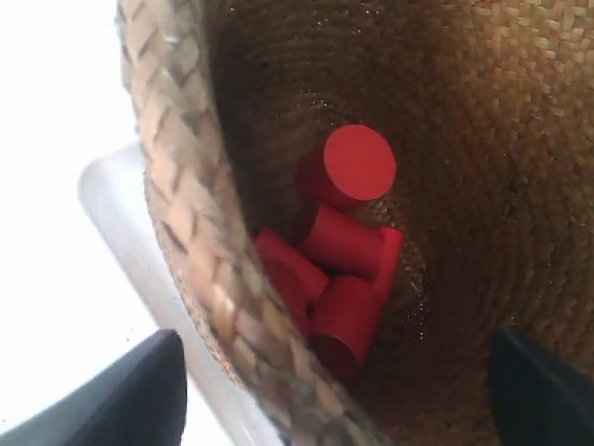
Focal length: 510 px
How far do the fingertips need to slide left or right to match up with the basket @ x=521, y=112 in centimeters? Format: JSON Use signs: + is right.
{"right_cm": 10.6}
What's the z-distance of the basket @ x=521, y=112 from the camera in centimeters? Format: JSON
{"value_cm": 29.7}
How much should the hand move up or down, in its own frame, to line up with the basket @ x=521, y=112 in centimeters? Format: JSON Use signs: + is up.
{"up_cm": 3.0}
